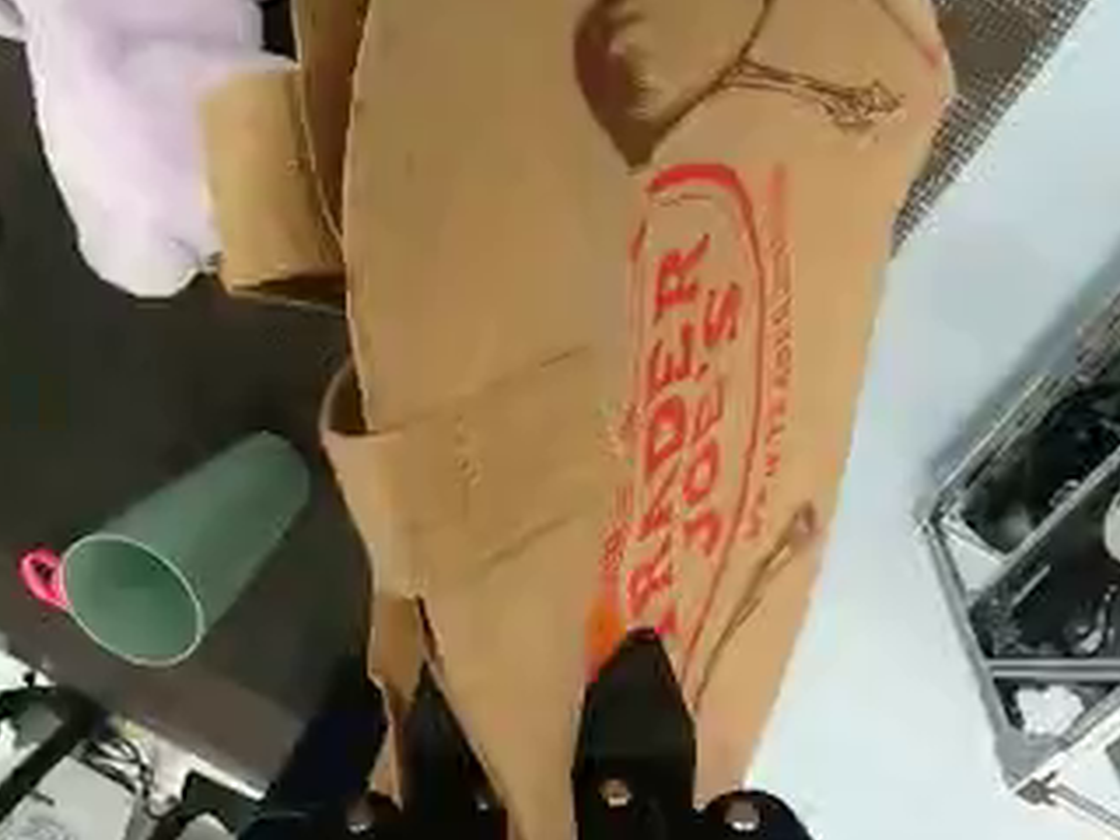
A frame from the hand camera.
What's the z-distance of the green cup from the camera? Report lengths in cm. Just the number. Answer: 53.8
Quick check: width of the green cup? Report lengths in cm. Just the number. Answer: 7.8
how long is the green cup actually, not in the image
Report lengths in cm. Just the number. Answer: 16.9
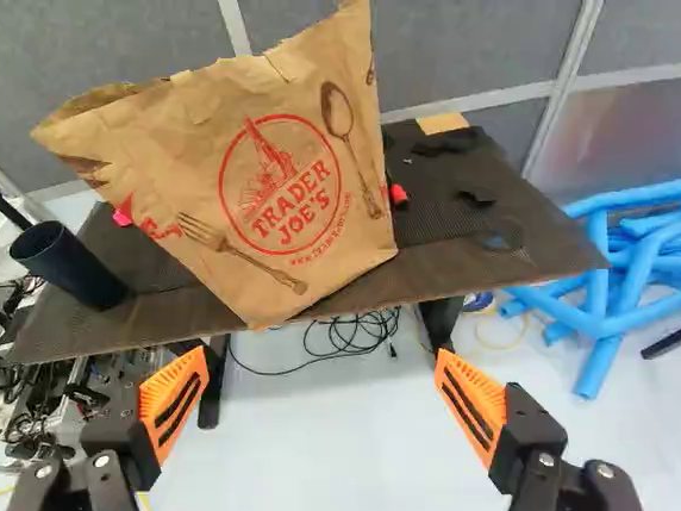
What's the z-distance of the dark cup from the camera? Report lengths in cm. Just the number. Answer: 47.8
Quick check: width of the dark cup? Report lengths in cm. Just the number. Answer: 8.0
